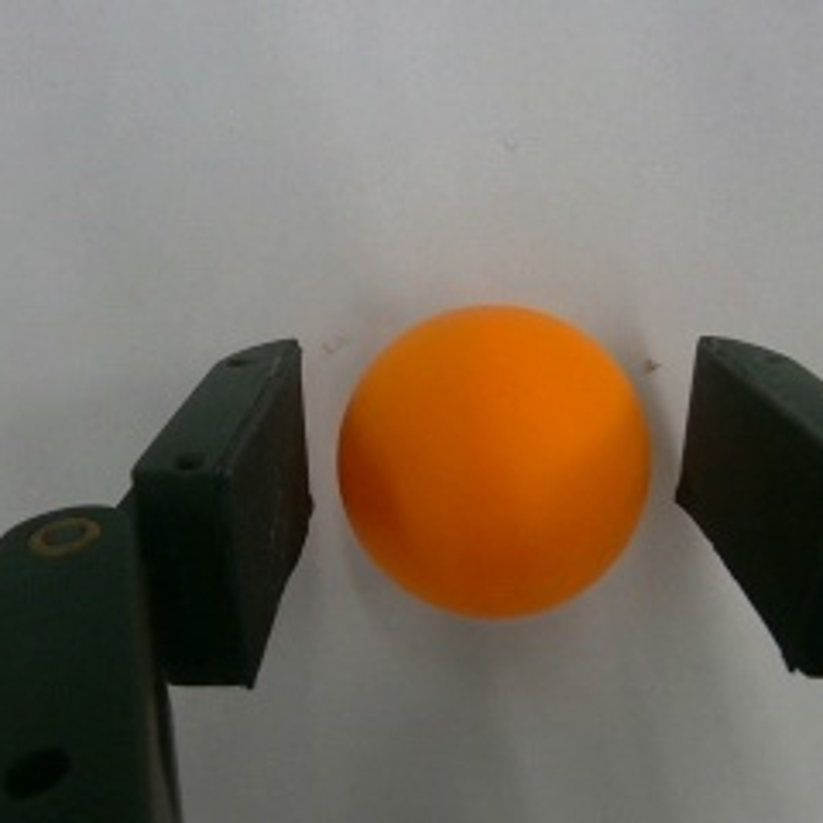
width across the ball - 37 mm
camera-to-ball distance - 81 mm
